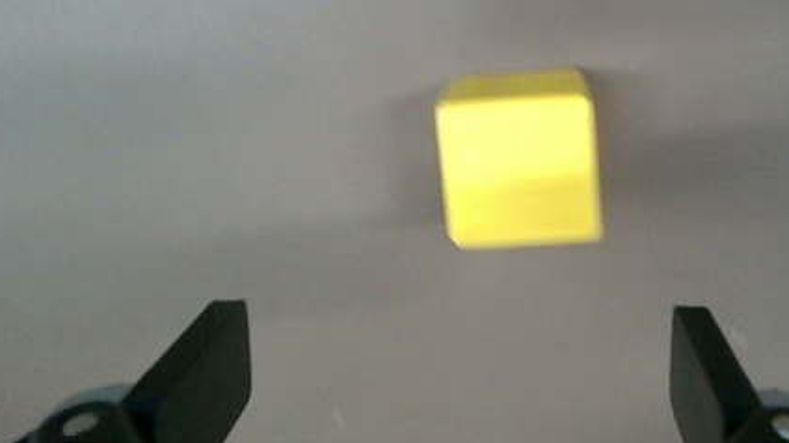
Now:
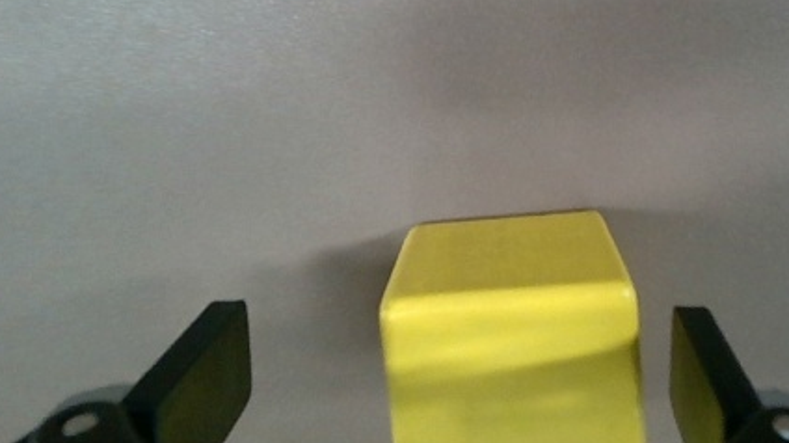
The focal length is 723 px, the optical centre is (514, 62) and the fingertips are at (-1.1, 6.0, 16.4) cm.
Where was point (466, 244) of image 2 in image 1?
[489, 80]
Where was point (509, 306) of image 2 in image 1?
[514, 106]
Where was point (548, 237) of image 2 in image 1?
[543, 77]
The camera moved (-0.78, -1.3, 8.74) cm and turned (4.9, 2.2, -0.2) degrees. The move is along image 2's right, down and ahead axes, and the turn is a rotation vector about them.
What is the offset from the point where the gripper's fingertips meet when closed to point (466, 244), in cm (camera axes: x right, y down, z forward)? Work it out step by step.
In image 1: (489, 80)
Lens distortion: small
Without the rotation = (489, 80) rotated by (-4.9, -2.2, 0.2) degrees = (461, 142)
Shift in y = 142 - 244 = -102 px
Pixels from centre = 142 - 62 = 80 px
Depth = (focal length * move down - pixels from centre * move ahead) / shift = (723 * (-1.3) - 80 * 8.74) / (-102) = (-939.9 - 699.2) / (-102) = -1639.1 / (-102) = 16.1 cm
Right of the camera = (x - centre x) * depth / focal length = (466 - 514) * 16.1 / 723 = -1.1 cm
Down from the camera = (y - centre y) * depth / focal length = (244 - 62) * 16.1 / 723 = 4.1 cm
From the fingertips = (right, down, depth) - fingertips = (-1.1, 4.1, 16.1) - (-1.1, 6.0, 16.4) = (0.0, -1.9, -0.3) cm
Would the fingertips close on that exact spot? no
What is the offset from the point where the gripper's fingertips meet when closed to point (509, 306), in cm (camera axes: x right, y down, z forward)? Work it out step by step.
In image 1: (514, 106)
Lens distortion: small
Without the rotation = (514, 106) rotated by (-4.9, -2.2, 0.2) degrees = (486, 169)
Shift in y = 169 - 306 = -137 px
Pixels from centre = 169 - 62 = 107 px
Depth = (focal length * move down - pixels from centre * move ahead) / shift = (723 * (-1.3) - 107 * 8.74) / (-137) = (-939.9 - 935.18) / (-137) = -1875.08 / (-137) = 13.7 cm
Right of the camera = (x - centre x) * depth / focal length = (509 - 514) * 13.7 / 723 = -0.1 cm
Down from the camera = (y - centre y) * depth / focal length = (306 - 62) * 13.7 / 723 = 4.6 cm
From the fingertips = (right, down, depth) - fingertips = (-0.1, 4.6, 13.7) - (-1.1, 6.0, 16.4) = (1.0, -1.4, -2.7) cm
Would the fingertips close on that exact spot? maybe
